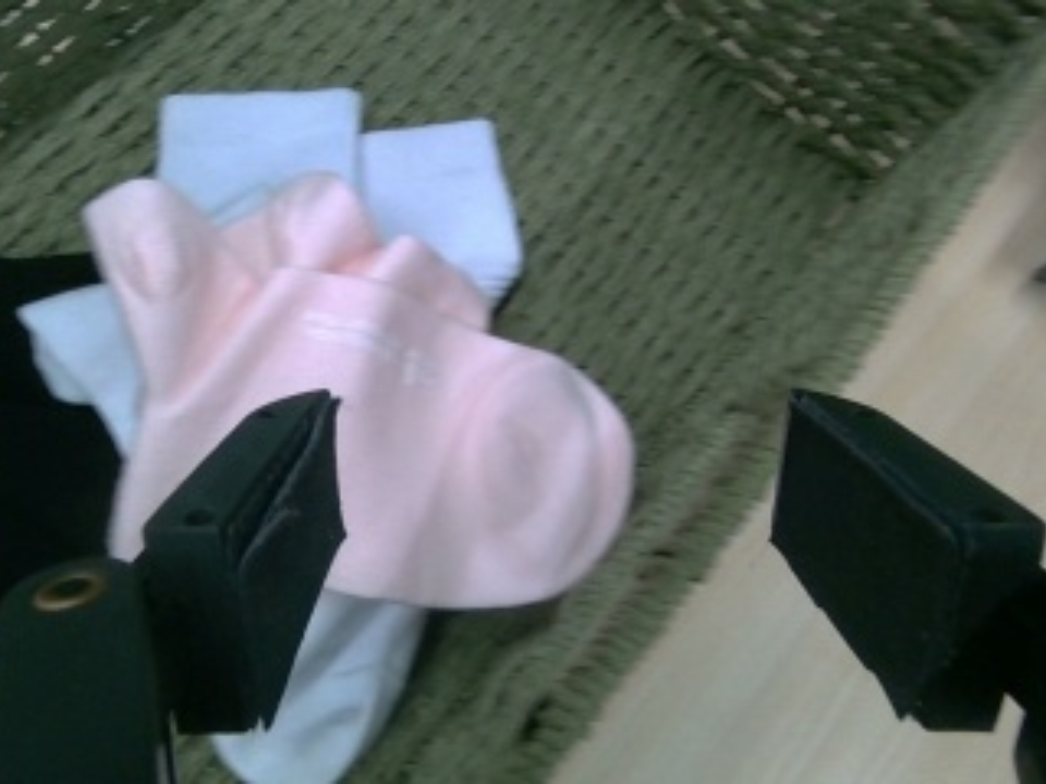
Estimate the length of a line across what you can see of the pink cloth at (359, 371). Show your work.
Real size ≈ 10.4 cm
Edges: (359, 207), (359, 592)
Apparent size = 592 - 207 = 385 px
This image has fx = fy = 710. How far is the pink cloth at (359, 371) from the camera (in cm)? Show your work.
Distance from the camera = focal length * real size / apparent size = 710 * 10.4 / 385 = 19.2 cm
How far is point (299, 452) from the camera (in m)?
0.085
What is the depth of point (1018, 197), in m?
0.298
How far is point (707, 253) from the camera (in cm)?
26.9
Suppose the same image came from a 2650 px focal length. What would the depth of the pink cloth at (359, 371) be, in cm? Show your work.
Distance from the camera = focal length * real size / apparent size = 2650 * 10.4 / 385 = 71.6 cm
